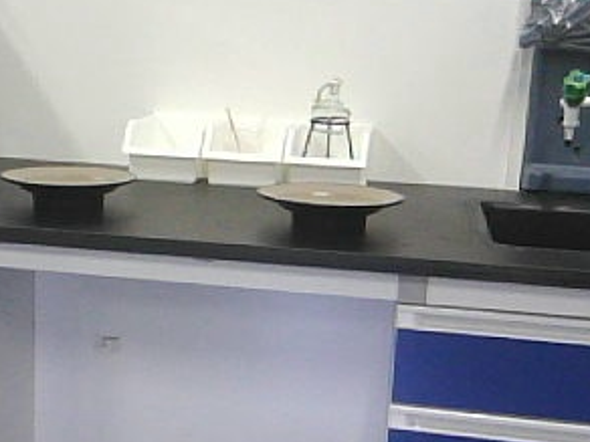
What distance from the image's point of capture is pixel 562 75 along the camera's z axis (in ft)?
6.554

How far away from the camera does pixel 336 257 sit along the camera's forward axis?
4.506 feet

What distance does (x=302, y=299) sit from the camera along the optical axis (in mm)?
1787

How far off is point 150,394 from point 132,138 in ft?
1.656

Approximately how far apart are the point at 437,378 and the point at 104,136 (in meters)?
1.060

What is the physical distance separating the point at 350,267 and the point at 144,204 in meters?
0.454

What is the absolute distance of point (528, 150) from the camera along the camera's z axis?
2.032 m

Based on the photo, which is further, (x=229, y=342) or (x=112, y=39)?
(x=112, y=39)

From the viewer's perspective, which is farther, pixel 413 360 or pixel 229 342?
pixel 229 342

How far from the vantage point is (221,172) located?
1929 millimetres

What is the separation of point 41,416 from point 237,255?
72.4 cm

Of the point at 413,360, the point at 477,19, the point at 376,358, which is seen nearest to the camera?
the point at 413,360

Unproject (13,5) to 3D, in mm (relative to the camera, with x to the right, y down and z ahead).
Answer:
(-609, -468, 2145)

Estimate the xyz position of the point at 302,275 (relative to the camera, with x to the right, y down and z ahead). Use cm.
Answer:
(0.9, 7.7, 139.1)

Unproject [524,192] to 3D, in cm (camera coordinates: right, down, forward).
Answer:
(44.3, -5.3, 200.4)

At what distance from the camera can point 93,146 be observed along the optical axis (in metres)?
2.178

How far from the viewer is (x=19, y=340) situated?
1775 mm

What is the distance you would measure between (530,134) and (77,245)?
1.004 m

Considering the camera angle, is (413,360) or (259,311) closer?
(413,360)

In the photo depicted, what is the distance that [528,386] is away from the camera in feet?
4.572

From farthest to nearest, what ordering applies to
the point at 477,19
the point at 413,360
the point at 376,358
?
the point at 477,19 → the point at 376,358 → the point at 413,360

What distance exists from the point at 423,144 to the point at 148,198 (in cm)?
64.2

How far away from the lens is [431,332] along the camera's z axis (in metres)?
1.397
